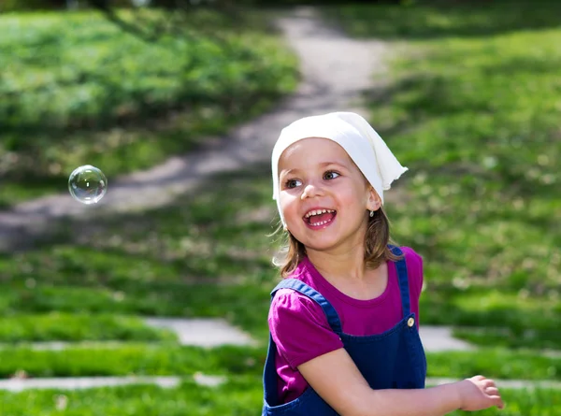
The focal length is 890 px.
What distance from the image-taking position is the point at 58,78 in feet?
54.2

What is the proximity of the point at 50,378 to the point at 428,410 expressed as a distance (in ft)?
11.5

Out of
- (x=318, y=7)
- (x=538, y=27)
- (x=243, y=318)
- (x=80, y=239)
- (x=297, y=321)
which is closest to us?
(x=297, y=321)

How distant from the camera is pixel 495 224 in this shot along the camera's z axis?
33.2ft

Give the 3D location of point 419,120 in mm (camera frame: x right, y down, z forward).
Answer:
(2282, -1444, 14648)

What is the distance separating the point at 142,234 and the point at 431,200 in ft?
11.7

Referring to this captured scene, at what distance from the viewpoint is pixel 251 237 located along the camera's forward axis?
412 inches

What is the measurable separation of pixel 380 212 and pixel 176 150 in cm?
1205

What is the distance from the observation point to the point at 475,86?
16.3 meters

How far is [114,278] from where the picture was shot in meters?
9.05

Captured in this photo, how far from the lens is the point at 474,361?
572 centimetres

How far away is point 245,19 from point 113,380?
1990 centimetres

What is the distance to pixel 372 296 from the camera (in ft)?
8.49

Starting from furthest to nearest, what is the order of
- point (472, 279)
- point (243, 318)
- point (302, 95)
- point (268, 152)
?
1. point (302, 95)
2. point (268, 152)
3. point (472, 279)
4. point (243, 318)

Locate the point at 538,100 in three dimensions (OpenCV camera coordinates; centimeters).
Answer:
(434, -181, 1502)

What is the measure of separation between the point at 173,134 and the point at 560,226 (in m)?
7.44

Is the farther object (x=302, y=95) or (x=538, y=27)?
(x=538, y=27)

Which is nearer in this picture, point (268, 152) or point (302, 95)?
point (268, 152)

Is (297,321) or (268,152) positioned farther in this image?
(268,152)

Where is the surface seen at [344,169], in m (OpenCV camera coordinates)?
(0.19, -0.11, 2.58)

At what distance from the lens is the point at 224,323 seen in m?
7.25

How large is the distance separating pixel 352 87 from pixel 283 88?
142cm

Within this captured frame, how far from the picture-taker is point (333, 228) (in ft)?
8.41
